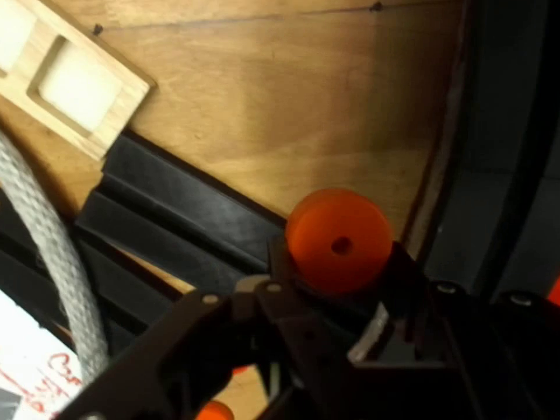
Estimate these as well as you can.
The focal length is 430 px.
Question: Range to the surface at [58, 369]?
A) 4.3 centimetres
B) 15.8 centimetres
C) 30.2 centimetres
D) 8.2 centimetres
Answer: C

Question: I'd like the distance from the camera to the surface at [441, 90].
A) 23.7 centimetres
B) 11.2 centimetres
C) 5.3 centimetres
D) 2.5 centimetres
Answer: A

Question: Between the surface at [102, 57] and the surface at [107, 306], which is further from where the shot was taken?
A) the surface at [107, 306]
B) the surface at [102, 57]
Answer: A

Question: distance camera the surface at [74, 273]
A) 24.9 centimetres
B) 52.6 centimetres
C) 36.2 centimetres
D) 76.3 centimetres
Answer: A

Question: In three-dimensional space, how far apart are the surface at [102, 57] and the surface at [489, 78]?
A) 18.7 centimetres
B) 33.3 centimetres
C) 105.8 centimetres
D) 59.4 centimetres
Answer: A

